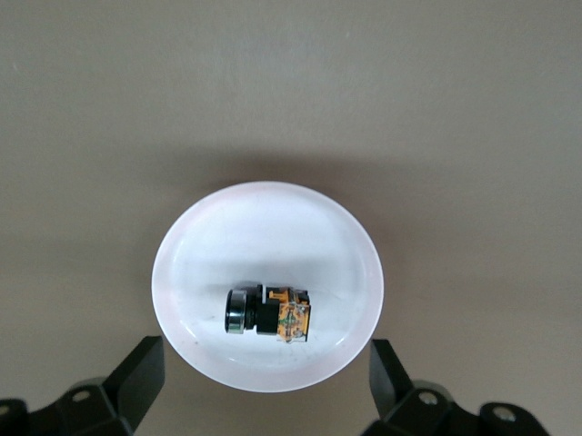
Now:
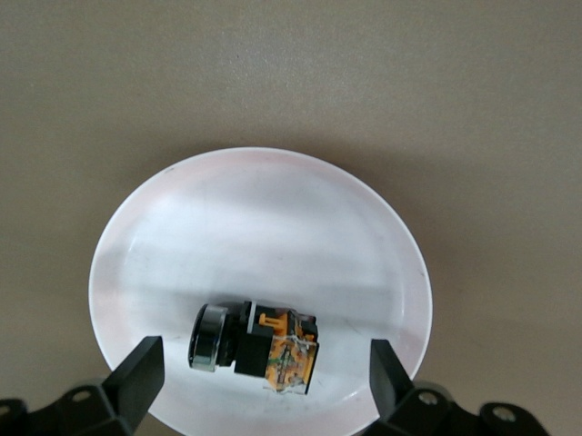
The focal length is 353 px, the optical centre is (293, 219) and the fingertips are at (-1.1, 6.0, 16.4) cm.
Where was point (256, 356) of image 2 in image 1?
[270, 318]
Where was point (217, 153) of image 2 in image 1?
[229, 188]
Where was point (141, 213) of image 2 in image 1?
[181, 233]
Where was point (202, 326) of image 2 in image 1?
[231, 303]
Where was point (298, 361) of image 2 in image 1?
[298, 318]
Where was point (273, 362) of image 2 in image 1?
[281, 322]
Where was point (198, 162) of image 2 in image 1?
[217, 195]
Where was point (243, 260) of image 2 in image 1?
[253, 256]
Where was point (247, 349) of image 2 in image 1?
[263, 314]
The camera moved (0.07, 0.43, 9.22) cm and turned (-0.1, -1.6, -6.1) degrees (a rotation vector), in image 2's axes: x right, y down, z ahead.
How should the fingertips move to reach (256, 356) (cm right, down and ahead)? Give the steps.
Same point in image 1: (270, 318)
Lens distortion: small
Without the rotation = (270, 318) rotated by (0.1, 1.6, 6.1) degrees = (270, 315)
Parallax in y = 315 - 356 = -41 px
Pixels from centre = 315 - 219 = 96 px
Depth = (focal length × move down - pixels from centre × move ahead) / parallax = (353 × 0.43 - 96 × 9.22) / (-41) = (151.79 - 885.12) / (-41) = -733.33 / (-41) = 17.9 cm
Right of the camera = (x - centre x) × depth / focal length = (256 - 293) × 17.9 / 353 = -1.9 cm
Down from the camera = (y - centre y) × depth / focal length = (356 - 219) × 17.9 / 353 = 6.9 cm
From the fingertips = (right, down, depth) - fingertips = (-1.9, 6.9, 17.9) - (-1.1, 6.0, 16.4) = (-0.8, 0.9, 1.5) cm
Between the fingers? maybe
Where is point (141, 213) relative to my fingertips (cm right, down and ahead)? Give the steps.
Same point in image 1: (181, 233)
Lens distortion: small
Without the rotation = (181, 233) rotated by (0.1, 1.6, 6.1) degrees = (191, 221)
Parallax in x = 191 - 141 = 50 px
Pixels from centre = 191 - 293 = -102 px
Depth = (focal length × move right - pixels from centre × move ahead) / parallax = (353 × 0.07 - (-102) × 9.22) / 50 = (24.71 - (-940.44)) / 50 = 965.15 / 50 = 19.3 cm
Right of the camera = (x - centre x) × depth / focal length = (141 - 293) × 19.3 / 353 = -8.3 cm
Down from the camera = (y - centre y) × depth / focal length = (213 - 219) × 19.3 / 353 = -0.3 cm
From the fingertips = (right, down, depth) - fingertips = (-8.3, -0.3, 19.3) - (-1.1, 6.0, 16.4) = (-7.2, -6.3, 2.9) cm
Between the fingers? no
